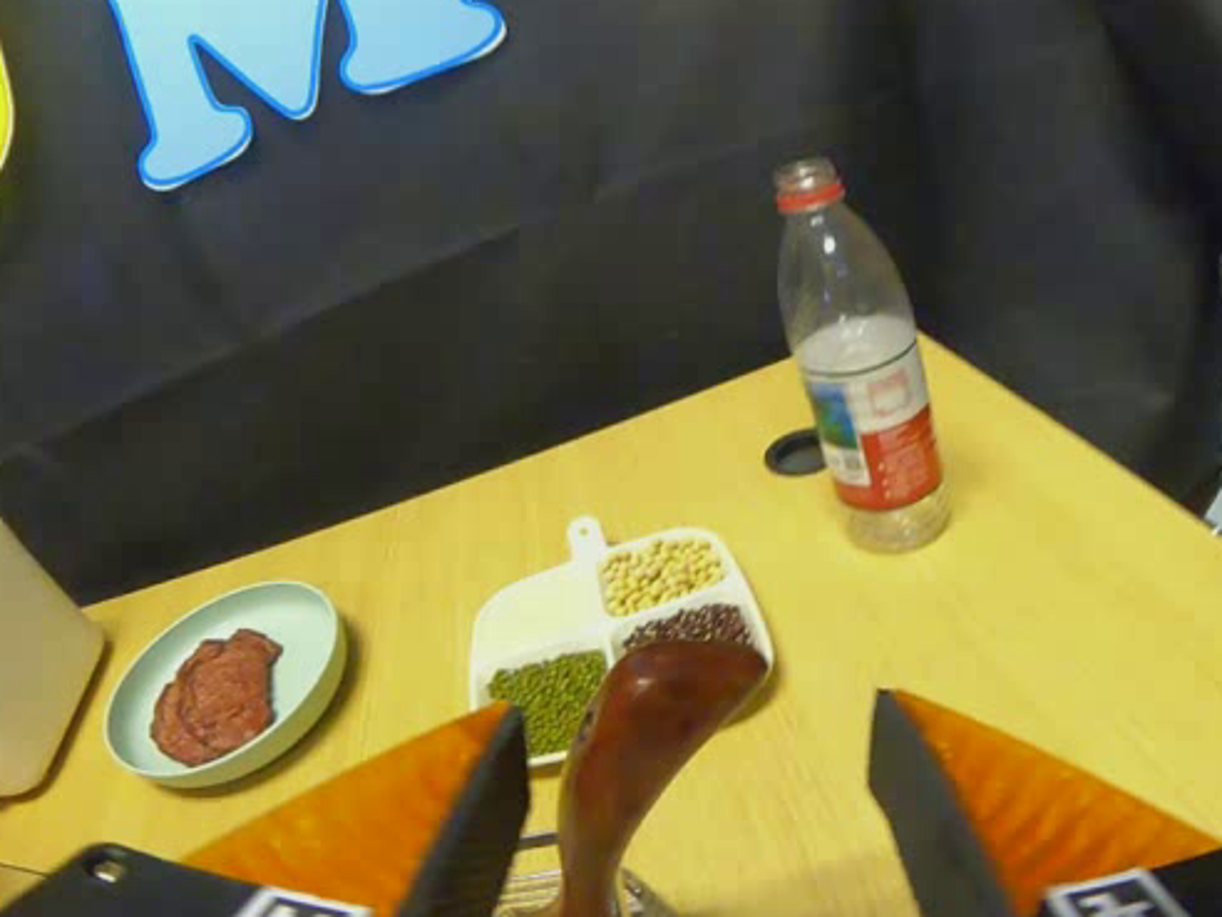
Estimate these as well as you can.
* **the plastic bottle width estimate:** 6 centimetres
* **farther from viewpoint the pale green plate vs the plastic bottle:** The pale green plate
